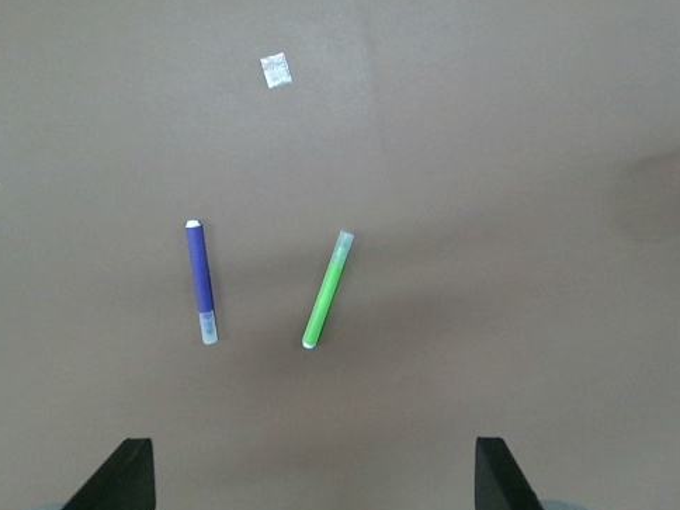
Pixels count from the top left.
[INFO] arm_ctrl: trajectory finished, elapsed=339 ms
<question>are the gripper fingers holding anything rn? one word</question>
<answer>No</answer>
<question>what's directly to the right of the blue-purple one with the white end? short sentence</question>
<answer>A green marker is to its right.</answer>
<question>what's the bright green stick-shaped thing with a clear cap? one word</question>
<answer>Marker</answer>
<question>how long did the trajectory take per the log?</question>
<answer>339 ms</answer>
<question>How far apart, point to point, are the small pale scrap @ (274, 73) and point (165, 118)? (in mm) Answer in JSON.</question>
<answer>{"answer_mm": 118}</answer>
